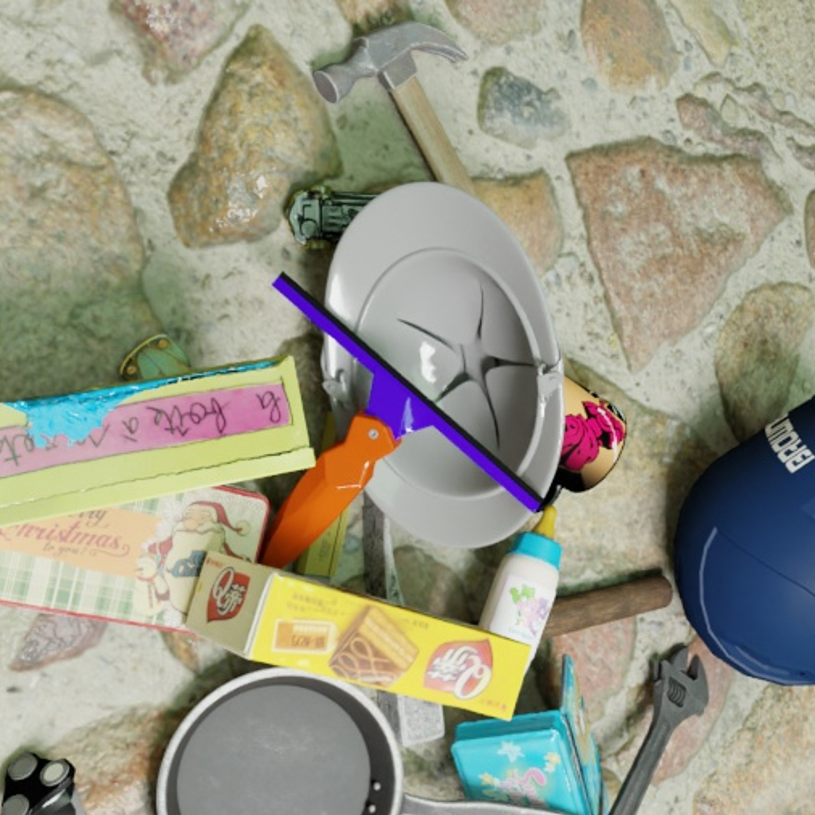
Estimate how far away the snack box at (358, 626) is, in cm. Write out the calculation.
Endpoints: (191, 595), (520, 693)
Physical size ≈ 25.0 cm
Size in pixels = sqrt((520 - 191)^2 + (693 - 595)^2) = 343 px
Focal length ≈ 1480 px
Distance from the camera = focal length * physical size / size in pixels = 1480 * 25.0 / 343 = 107.9 cm
